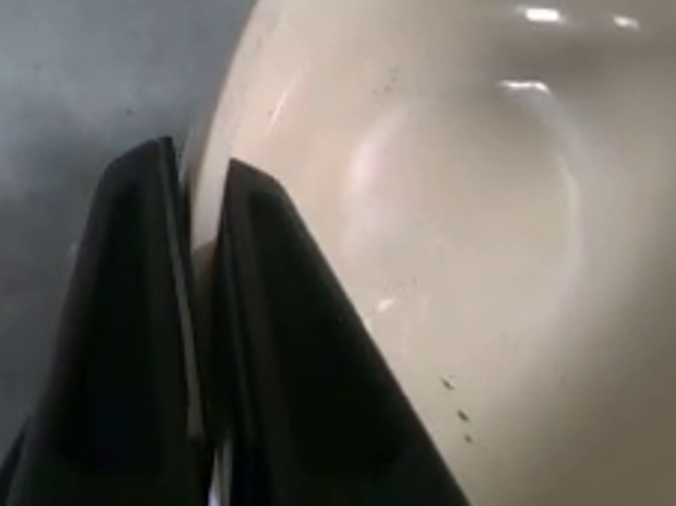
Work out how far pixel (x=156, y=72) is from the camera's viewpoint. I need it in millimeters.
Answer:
about 670mm
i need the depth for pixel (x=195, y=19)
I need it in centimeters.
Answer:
about 67.5cm
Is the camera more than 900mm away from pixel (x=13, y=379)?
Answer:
no
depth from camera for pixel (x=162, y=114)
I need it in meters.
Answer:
about 0.675m
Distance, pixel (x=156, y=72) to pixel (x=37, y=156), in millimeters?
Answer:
about 104mm
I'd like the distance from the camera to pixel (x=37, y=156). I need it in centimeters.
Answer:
about 64.9cm
